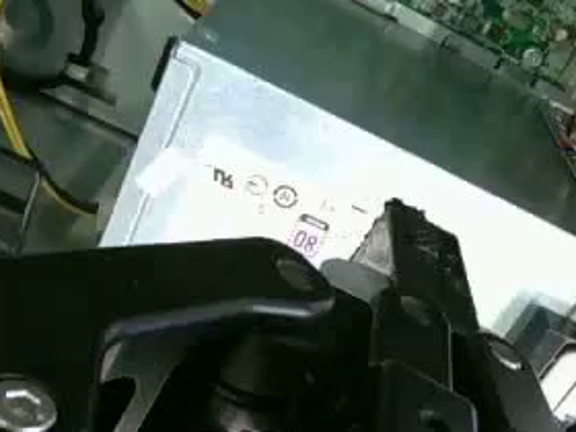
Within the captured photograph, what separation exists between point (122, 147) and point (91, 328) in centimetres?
28.8

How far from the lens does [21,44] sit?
0.374 metres

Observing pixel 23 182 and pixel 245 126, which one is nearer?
pixel 245 126

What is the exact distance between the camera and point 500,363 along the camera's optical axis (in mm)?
124

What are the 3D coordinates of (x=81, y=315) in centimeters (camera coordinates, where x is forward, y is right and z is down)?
(9.2, -2.3, 1.1)

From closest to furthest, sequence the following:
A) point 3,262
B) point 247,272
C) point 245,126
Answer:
point 3,262 → point 247,272 → point 245,126

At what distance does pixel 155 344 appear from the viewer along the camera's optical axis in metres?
0.099

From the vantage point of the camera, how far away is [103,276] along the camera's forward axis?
10.1 centimetres

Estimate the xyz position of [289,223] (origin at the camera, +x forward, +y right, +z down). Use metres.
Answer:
(0.227, 0.001, 0.002)

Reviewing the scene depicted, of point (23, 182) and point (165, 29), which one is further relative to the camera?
point (165, 29)

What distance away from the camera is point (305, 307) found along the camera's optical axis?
0.117m

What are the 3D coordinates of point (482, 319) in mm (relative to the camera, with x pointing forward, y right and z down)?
(233, 57, 30)

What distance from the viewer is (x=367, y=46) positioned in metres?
0.290

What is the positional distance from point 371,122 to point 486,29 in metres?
0.140

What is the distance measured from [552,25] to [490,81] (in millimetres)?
33

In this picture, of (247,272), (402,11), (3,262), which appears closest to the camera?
(3,262)

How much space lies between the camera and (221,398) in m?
0.112

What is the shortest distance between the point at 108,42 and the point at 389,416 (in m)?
0.309

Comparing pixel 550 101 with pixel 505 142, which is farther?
pixel 550 101

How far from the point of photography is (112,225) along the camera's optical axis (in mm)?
234

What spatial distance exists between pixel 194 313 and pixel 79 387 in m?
0.023

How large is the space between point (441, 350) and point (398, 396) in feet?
0.079

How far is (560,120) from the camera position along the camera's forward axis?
0.330 m
